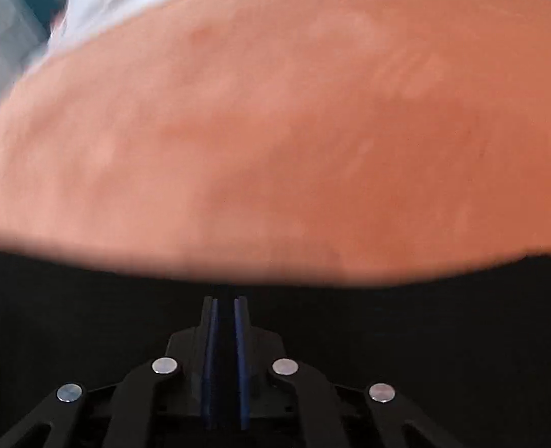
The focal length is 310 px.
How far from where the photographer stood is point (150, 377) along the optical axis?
72 millimetres

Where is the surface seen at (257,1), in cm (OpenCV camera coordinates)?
(-1.8, -41.1, 46.8)

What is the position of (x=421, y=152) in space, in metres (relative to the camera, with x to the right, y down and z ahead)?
(0.105, -0.050, 0.200)

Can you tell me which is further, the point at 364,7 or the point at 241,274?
the point at 364,7

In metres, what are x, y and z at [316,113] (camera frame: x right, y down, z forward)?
(0.036, -0.091, 0.246)

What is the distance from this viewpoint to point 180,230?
0.21m

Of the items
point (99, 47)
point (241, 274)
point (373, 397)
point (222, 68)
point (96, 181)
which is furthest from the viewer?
point (99, 47)

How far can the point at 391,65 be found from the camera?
26.7 centimetres

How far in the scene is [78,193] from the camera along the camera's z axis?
0.27m

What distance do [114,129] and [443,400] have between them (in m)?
0.39

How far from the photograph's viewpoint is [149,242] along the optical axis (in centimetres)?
20.8

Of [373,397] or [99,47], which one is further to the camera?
[99,47]

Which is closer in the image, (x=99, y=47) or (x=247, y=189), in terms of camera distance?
(x=247, y=189)

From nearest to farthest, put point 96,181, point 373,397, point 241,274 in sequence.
point 373,397, point 241,274, point 96,181

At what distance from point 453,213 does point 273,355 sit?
14.3 cm

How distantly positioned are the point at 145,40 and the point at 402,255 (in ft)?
1.95

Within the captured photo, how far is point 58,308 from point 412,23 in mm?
493

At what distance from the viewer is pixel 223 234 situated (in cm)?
19.8

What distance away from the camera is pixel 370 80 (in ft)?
0.85

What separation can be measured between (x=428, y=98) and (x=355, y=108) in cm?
6.9

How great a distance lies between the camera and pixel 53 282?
7.85 inches

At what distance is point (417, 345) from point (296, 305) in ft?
0.22

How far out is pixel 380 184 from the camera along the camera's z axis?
0.19 meters
